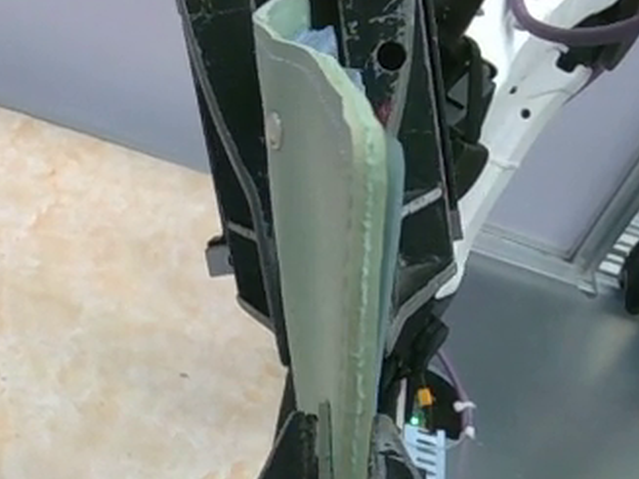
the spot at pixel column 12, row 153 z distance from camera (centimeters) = 85
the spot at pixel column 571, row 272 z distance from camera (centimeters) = 99
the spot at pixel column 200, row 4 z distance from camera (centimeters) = 23
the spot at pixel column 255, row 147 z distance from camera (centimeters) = 22
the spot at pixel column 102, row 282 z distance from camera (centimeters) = 76
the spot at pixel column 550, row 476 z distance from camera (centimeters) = 73
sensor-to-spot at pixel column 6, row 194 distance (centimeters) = 81
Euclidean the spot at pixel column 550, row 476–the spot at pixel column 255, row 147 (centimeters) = 61
